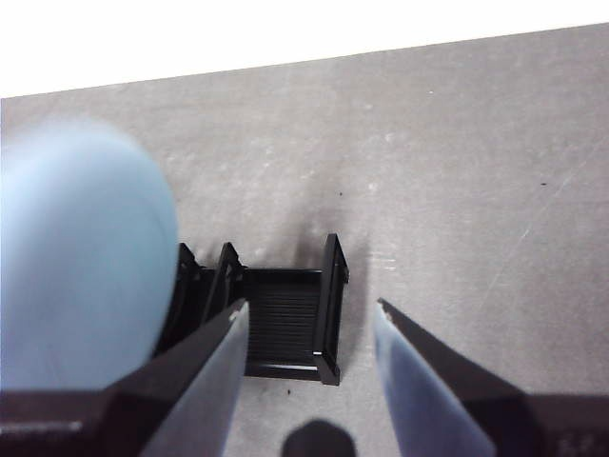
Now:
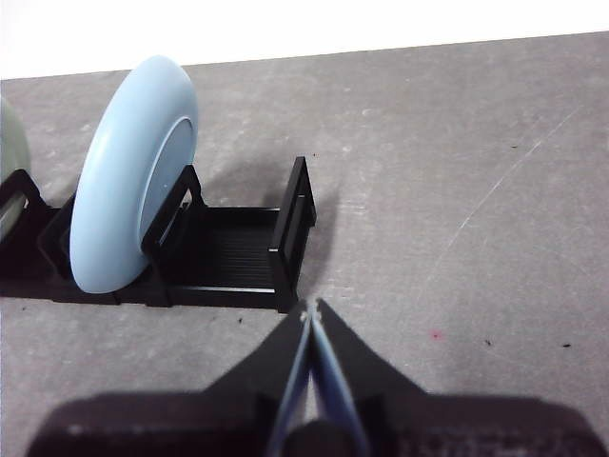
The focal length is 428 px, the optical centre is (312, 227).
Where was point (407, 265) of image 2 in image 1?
[440, 330]
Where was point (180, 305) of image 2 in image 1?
hidden
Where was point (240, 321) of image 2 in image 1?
[289, 392]
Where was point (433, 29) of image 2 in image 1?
[456, 24]
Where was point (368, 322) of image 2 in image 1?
hidden
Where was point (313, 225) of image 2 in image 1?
[346, 282]
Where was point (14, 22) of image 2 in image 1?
[21, 43]
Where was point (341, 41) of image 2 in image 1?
[357, 41]
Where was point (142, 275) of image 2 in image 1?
hidden
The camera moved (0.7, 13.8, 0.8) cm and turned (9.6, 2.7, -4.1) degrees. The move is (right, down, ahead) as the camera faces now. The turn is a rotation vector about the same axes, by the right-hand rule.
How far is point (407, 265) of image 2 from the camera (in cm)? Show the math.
In image 1: (440, 330)
Lens distortion: small
Corrected for the turn = (440, 330) rotated by (-9.6, -2.7, 4.1) degrees = (414, 417)
Shift in y = 417 - 265 = 152 px
Pixels from centre = 417 - 227 = 190 px
Depth = (focal length · move down - pixels from centre · move ahead) / shift = (428 · 13.8 - 190 · 0.8) / 152 = (5906.4 - 152) / 152 = 5754.4 / 152 = 37.9 cm
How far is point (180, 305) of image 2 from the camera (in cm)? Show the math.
In image 1: hidden, so can't triangulate
Depth by eye ≈ 38.7 cm
